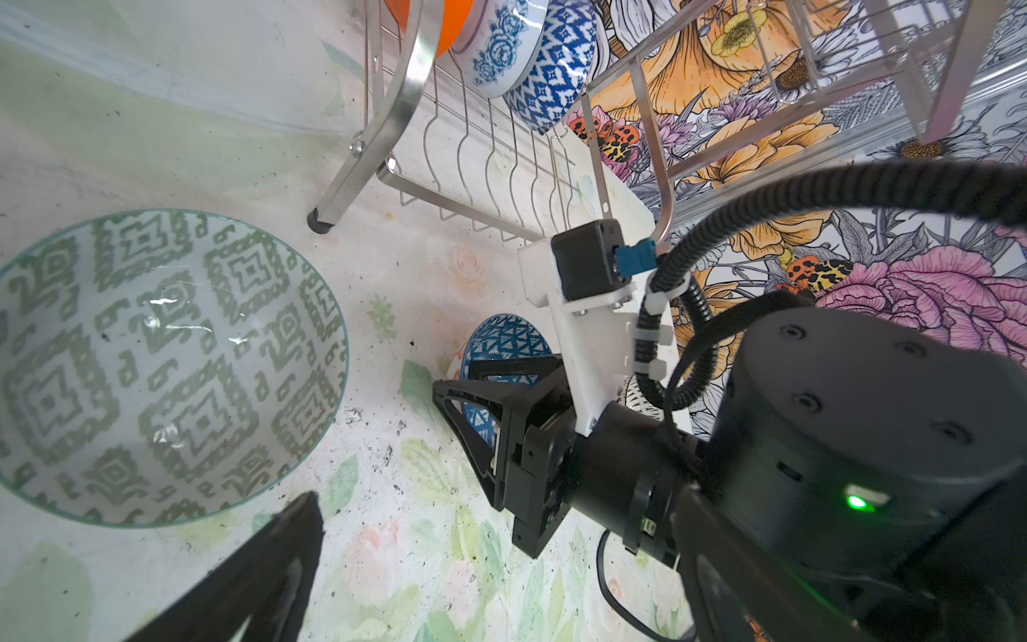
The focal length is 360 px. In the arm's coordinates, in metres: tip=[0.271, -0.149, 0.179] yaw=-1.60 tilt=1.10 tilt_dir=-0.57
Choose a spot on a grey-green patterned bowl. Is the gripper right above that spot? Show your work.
Grey-green patterned bowl: pixel (176, 353)
Going straight down, the gripper lands at: (283, 497)
Offset right in the image ≈ -0.065 m
Offset up in the image ≈ 0.062 m
Image right, in the arm's axes = (cos(yaw), sin(yaw)) = (cos(-1.60), sin(-1.60)) = (-0.029, -1.000)
Image up, in the arm's axes = (-sin(yaw), cos(yaw)) = (1.000, -0.029)
Move = offset right · image right + offset up · image up = -0.065 · (-0.029, -1.000) + 0.062 · (1.000, -0.029) = (0.064, 0.063) m
New position = tip + move = (0.271, -0.149) + (0.064, 0.063) = (0.335, -0.086) m
Distance to move = √(0.064² + 0.063²) = 0.090 m
Lined up (within 0.02 m)? 0.090 ≥ 0.02, so no
